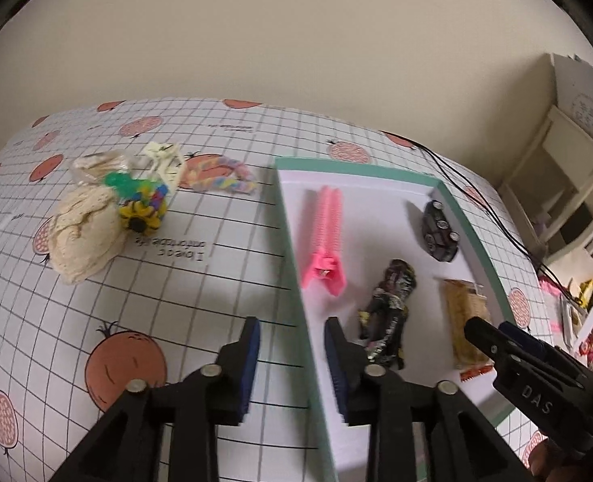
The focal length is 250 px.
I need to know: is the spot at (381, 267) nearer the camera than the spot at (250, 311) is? no
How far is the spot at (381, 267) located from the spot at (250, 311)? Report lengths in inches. 4.8 in
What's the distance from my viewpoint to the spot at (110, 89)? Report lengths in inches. 13.1 in
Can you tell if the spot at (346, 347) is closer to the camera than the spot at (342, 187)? yes
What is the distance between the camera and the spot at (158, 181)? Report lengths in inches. 7.8 in
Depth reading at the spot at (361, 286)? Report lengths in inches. 7.8 in
